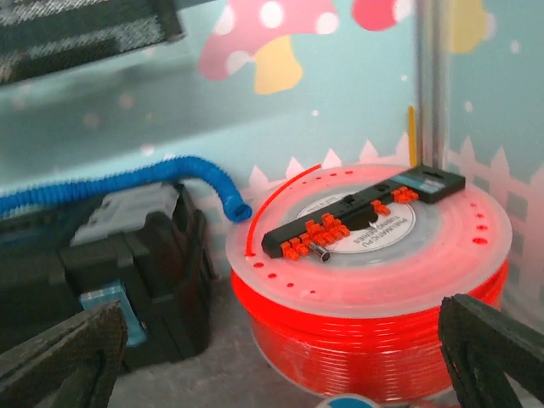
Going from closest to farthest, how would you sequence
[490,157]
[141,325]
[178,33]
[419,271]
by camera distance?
[419,271], [178,33], [141,325], [490,157]

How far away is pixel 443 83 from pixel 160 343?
50.4cm

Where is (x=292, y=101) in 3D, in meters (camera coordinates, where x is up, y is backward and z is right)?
(0.147, -0.479, 0.034)

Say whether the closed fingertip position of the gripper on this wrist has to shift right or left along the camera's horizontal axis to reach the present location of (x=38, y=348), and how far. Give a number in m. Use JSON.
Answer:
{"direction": "left", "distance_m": 0.048}

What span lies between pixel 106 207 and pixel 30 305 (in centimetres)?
13.2

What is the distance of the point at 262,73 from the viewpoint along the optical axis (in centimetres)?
45.9

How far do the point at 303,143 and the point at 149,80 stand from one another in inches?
9.33

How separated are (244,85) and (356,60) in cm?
16.2

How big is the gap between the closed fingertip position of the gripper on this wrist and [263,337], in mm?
274

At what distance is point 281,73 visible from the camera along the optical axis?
462 millimetres

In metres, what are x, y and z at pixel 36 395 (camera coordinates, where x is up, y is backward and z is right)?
(-0.038, -0.064, -0.046)

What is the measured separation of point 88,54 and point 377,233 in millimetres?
335

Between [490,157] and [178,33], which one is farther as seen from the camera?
[490,157]

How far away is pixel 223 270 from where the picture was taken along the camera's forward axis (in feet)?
1.802

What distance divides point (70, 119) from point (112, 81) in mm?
83

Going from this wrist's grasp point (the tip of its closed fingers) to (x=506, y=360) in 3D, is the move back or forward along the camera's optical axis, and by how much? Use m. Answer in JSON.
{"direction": "back", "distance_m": 0.026}

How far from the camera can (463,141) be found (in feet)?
1.499

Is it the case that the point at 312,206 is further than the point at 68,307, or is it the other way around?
the point at 312,206

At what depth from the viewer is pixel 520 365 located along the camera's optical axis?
0.065 meters

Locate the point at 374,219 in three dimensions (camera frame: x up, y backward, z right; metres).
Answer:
(-0.019, -0.374, 0.119)

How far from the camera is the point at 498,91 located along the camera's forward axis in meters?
0.381

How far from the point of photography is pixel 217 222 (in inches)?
21.45

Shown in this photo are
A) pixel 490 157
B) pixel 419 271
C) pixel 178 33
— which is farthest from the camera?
pixel 490 157

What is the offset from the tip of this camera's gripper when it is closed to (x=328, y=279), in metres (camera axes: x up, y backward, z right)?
(-0.038, -0.209, 0.053)

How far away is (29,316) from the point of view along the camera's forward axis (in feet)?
1.098

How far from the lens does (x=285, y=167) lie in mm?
519
